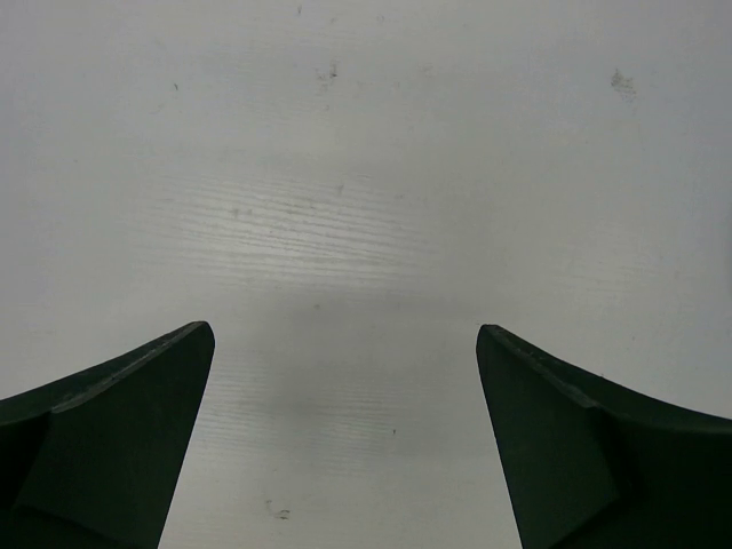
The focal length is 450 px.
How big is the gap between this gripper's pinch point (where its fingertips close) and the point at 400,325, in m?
0.14

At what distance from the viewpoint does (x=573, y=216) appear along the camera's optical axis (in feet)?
0.96

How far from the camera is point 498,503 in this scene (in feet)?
0.94

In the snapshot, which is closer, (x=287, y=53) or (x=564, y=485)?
(x=564, y=485)

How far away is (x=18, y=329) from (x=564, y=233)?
1.116 feet

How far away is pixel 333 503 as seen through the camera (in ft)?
0.91

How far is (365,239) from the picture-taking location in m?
0.28

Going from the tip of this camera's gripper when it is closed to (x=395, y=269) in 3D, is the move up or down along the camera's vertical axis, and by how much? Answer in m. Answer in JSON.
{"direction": "up", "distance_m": 0.025}

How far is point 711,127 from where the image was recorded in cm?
30.2

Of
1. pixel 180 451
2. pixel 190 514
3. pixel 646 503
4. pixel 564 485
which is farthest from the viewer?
pixel 190 514

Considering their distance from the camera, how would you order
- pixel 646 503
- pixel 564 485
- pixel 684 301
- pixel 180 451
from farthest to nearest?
pixel 684 301 → pixel 180 451 → pixel 564 485 → pixel 646 503

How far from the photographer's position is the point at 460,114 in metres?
0.28

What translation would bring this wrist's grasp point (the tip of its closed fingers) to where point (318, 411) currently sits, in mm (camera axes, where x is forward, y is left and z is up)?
(126, 21, -63)

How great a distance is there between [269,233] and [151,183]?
76mm

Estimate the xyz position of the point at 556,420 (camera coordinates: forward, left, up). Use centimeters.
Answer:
(9.0, -4.0, -2.8)

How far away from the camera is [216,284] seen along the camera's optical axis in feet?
0.88

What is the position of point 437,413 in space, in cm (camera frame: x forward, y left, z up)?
(28.3, -4.8, -8.3)

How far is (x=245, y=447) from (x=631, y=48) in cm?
36.2

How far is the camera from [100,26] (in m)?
0.26

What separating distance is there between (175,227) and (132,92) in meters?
0.09

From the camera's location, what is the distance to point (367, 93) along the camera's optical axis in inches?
10.97

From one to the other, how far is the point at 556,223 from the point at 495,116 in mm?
80

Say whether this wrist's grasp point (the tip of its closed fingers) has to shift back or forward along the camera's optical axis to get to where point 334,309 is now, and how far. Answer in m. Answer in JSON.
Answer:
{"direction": "forward", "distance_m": 0.127}

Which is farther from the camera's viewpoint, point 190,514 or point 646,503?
point 190,514

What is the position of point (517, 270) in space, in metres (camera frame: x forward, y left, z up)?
(0.288, -0.101, 0.007)

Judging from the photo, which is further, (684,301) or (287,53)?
(684,301)

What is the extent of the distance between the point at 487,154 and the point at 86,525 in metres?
0.27
